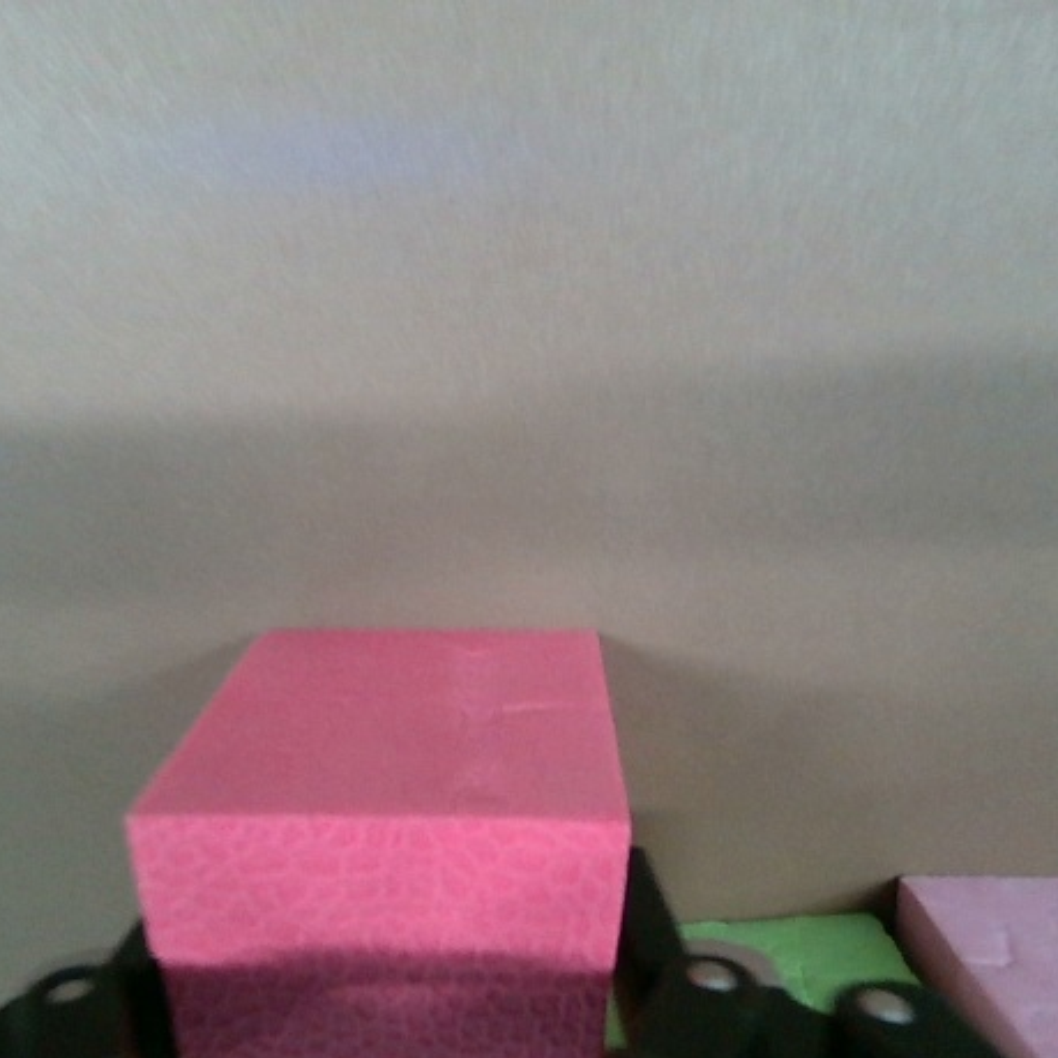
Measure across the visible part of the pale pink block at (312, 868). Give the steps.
Actual size: about 5.7 cm
Endpoints: (134, 868), (623, 868)
Size in the image = 623 - 134 = 489 px
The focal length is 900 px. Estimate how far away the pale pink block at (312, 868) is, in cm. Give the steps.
Depth = focal length * actual size / size in the image = 900 * 5.7 / 489 = 10.5 cm
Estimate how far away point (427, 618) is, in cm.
16.2
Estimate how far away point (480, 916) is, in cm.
10.5
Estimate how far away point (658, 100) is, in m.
0.13
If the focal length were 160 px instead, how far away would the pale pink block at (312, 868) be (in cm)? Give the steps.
Depth = focal length * actual size / size in the image = 160 * 5.7 / 489 = 1.9 cm
